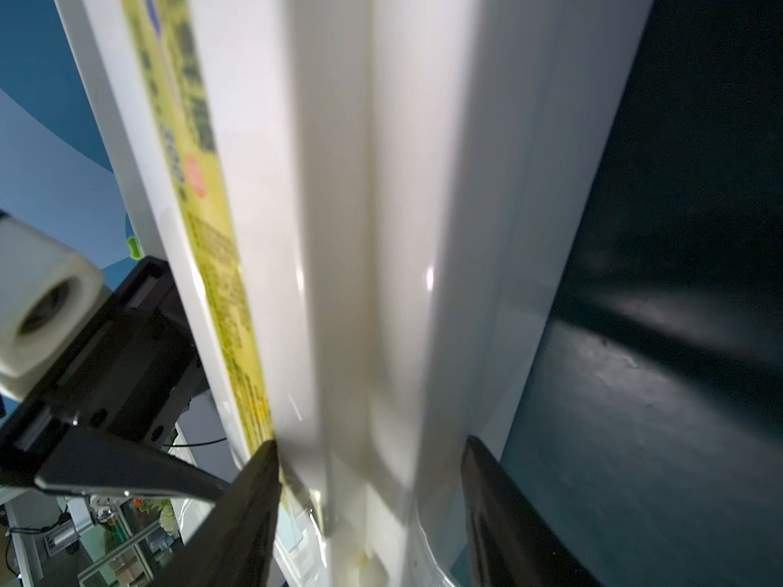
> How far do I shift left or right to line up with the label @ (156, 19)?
left by 3.3 cm
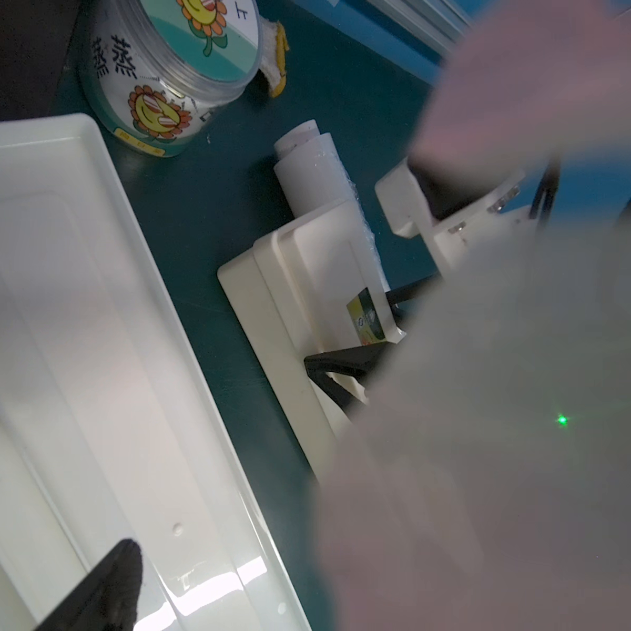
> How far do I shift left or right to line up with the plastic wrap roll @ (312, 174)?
right by 2.8 cm
